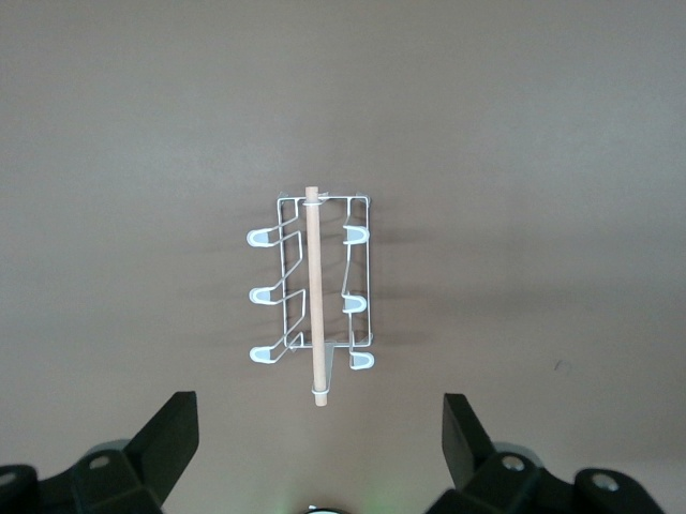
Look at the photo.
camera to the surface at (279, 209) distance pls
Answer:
61.4 centimetres
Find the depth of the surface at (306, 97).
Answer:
59.2 centimetres
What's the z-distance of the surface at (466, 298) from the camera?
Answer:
63.7 centimetres
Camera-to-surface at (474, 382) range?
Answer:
66.0 centimetres
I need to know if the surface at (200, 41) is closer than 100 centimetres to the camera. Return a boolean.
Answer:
True
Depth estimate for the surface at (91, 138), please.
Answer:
60.7 centimetres
